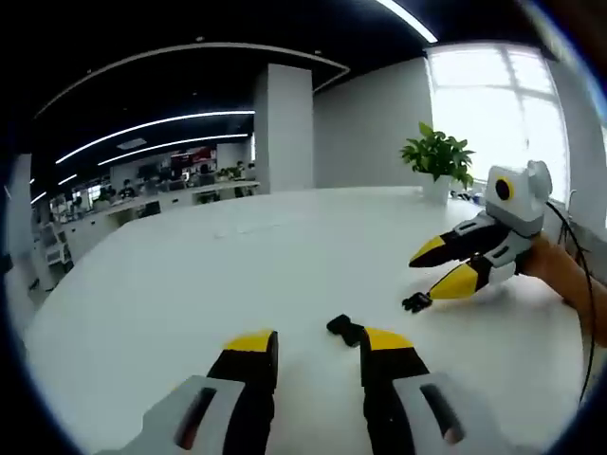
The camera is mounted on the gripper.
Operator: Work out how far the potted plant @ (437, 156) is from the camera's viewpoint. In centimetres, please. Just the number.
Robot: 69.4
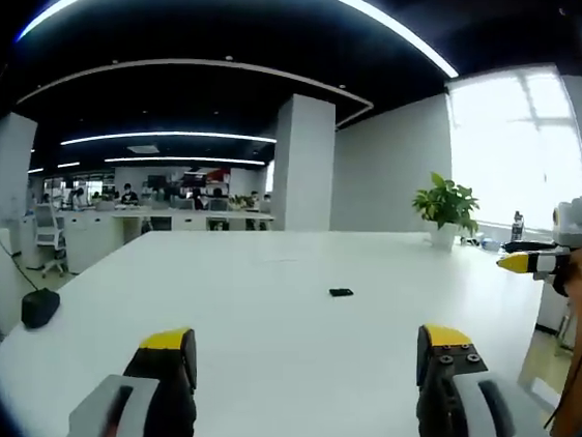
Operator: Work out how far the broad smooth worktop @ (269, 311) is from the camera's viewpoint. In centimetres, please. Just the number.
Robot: 28.4
